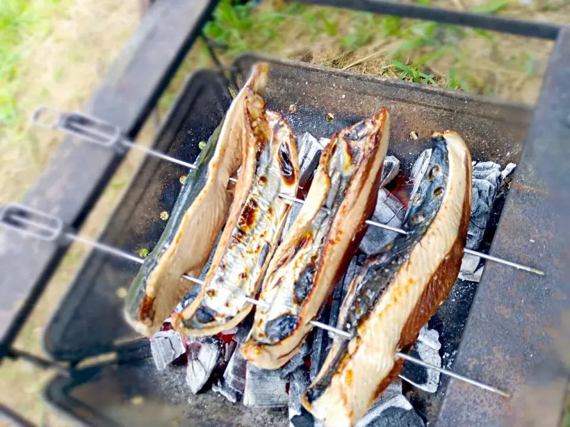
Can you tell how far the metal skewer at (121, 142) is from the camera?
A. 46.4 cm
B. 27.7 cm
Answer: A
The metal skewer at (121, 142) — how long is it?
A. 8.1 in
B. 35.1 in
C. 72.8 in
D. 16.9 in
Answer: D
